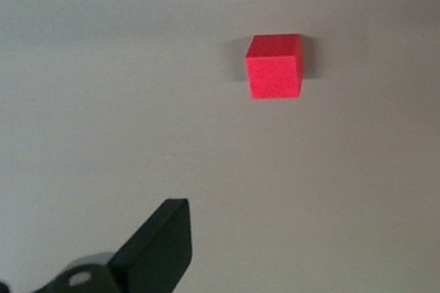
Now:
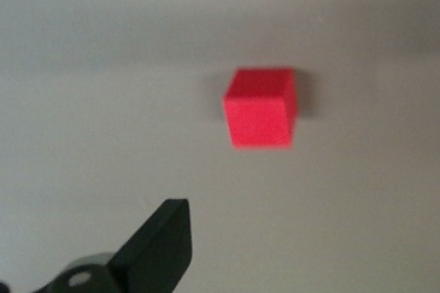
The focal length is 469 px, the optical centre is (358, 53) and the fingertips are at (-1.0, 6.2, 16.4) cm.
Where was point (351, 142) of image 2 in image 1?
[350, 98]
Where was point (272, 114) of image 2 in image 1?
[285, 71]
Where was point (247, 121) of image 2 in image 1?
[263, 75]
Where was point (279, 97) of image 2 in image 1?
[291, 55]
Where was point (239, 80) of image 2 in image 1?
[254, 43]
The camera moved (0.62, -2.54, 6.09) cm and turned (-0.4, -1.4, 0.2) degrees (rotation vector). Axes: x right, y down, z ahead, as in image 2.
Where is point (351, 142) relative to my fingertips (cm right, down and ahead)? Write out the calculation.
Same point in image 1: (350, 98)
Lens distortion: small
With the camera's turn undone = (350, 98) rotated by (0.4, 1.4, -0.2) degrees = (362, 95)
Disparity in y = 95 − 142 = -47 px
Pixels from centre = 95 − 53 = 42 px
Depth = (focal length × move down − pixels from centre × move ahead) / disparity = (469 × (-2.54) − 42 × 6.09) / (-47) = (-1191.26 − 255.78) / (-47) = -1447.04 / (-47) = 30.8 cm
Right of the camera = (x − centre x) × depth / focal length = (351 − 358) × 30.8 / 469 = -0.5 cm
Down from the camera = (y − centre y) × depth / focal length = (142 − 53) × 30.8 / 469 = 5.8 cm
From the fingertips = (right, down, depth) − fingertips = (-0.5, 5.8, 30.8) − (-1.0, 6.2, 16.4) = (0.5, -0.4, 14.4) cm
Between the fingers? no
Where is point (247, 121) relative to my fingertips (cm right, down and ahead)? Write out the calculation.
Same point in image 1: (263, 75)
Lens distortion: small
With the camera's turn undone = (263, 75) rotated by (0.4, 1.4, -0.2) degrees = (275, 72)
Disparity in y = 72 − 121 = -49 px
Pixels from centre = 72 − 53 = 19 px
Depth = (focal length × move down − pixels from centre × move ahead) / disparity = (469 × (-2.54) − 19 × 6.09) / (-49) = (-1191.26 − 115.71) / (-49) = -1306.97 / (-49) = 26.7 cm
Right of the camera = (x − centre x) × depth / focal length = (247 − 358) × 26.7 / 469 = -6.3 cm
Down from the camera = (y − centre y) × depth / focal length = (121 − 53) × 26.7 / 469 = 3.9 cm
From the fingertips = (right, down, depth) − fingertips = (-6.3, 3.9, 26.7) − (-1.0, 6.2, 16.4) = (-5.3, -2.3, 10.3) cm
Between the fingers? no
